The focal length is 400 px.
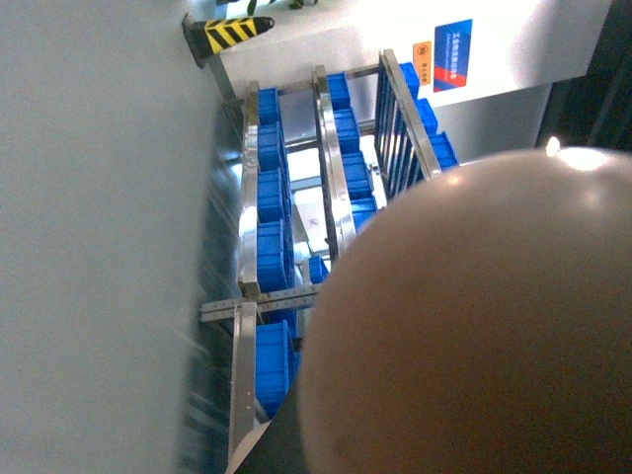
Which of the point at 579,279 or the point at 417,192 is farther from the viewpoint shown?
the point at 417,192

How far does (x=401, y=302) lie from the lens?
0.07 m

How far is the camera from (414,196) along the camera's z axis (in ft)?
0.26

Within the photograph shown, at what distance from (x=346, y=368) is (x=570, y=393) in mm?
34

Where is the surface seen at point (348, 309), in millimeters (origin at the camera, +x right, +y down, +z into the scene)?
(4, 12, 73)

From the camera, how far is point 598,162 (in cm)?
7.0

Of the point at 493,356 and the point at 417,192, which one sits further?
the point at 417,192

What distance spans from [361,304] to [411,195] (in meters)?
0.03

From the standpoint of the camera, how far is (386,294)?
6.8cm

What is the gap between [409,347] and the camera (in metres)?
0.06

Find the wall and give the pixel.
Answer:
(514, 49)

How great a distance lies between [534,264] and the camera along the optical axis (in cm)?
6.0

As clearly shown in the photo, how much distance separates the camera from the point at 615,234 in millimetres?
59

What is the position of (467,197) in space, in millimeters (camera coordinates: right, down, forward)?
(26, -8, 72)

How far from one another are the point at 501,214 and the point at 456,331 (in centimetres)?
2.2

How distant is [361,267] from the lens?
2.98 inches

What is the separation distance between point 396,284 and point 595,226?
3.2cm
